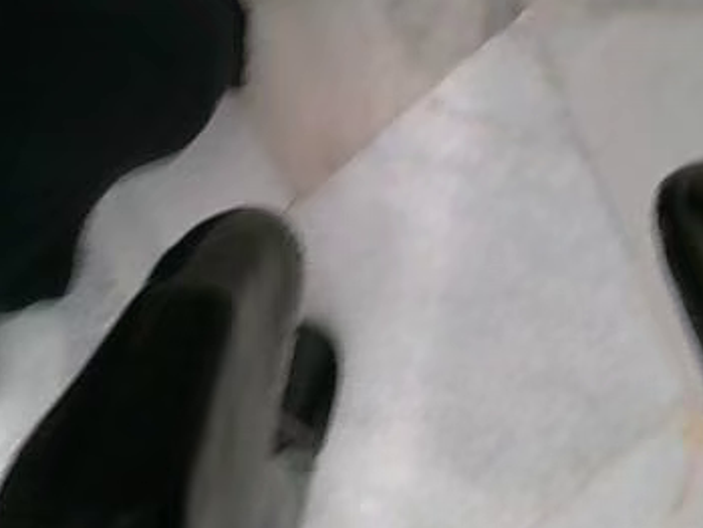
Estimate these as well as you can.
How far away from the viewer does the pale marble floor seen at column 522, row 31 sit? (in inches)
24.3

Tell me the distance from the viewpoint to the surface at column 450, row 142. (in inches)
24.9

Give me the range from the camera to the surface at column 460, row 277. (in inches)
25.4

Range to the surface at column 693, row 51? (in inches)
24.3

